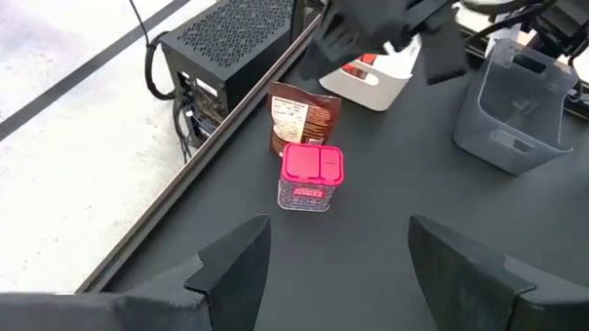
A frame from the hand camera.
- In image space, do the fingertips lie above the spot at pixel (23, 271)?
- Yes.
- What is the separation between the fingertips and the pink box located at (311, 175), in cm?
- It measures 22.6 cm.
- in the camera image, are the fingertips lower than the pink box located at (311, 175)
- Yes.
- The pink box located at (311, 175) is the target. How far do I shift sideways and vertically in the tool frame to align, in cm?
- Shift 1.0 cm left and 5.5 cm down.
